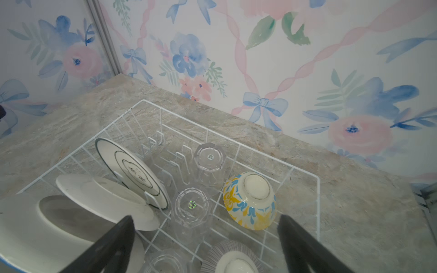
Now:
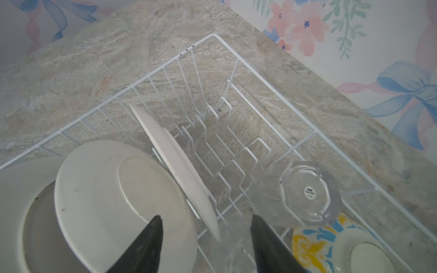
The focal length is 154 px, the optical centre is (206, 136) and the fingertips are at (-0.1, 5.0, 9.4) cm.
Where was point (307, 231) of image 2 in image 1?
[227, 188]
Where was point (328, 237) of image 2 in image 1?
[235, 182]
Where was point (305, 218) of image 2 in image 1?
[210, 168]
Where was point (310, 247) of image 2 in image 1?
[230, 194]
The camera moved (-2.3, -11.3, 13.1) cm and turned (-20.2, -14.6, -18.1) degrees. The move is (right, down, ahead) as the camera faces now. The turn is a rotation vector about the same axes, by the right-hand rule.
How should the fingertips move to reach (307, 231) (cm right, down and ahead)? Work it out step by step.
Match in image 1: (227, 188)
Lens distortion: small
With the camera's turn undone = (227, 188) rotated by (20.2, 14.6, 18.1) degrees = (257, 144)
Shift in y = 144 - 231 = -87 px
Pixels from centre = 144 - 136 = 8 px
Depth = (focal length * move down - pixels from centre * move ahead) / shift = (154 * (-11.3) - 8 * 13.1) / (-87) = (-1740.2 - 104.8) / (-87) = -1845 / (-87) = 21.2 cm
Right of the camera ~ 14.0 cm
Down from the camera ~ 12.4 cm
Offset = (right, down, depth) - fingertips = (14.0, 12.4, 21.2) - (-0.1, 5.0, 9.4) = (14.1, 7.4, 11.8) cm
Between the fingers? no
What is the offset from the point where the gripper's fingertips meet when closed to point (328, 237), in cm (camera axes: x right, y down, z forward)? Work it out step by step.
Match in image 1: (235, 182)
Lens distortion: small
With the camera's turn undone = (235, 182) rotated by (20.2, 14.6, 18.1) degrees = (268, 141)
Shift in y = 141 - 237 = -96 px
Pixels from centre = 141 - 136 = 5 px
Depth = (focal length * move down - pixels from centre * move ahead) / shift = (154 * (-11.3) - 5 * 13.1) / (-96) = (-1740.2 - 65.5) / (-96) = -1805.7 / (-96) = 18.8 cm
Right of the camera ~ 15.0 cm
Down from the camera ~ 11.5 cm
Offset = (right, down, depth) - fingertips = (15.0, 11.5, 18.8) - (-0.1, 5.0, 9.4) = (15.1, 6.5, 9.4) cm
Between the fingers? no
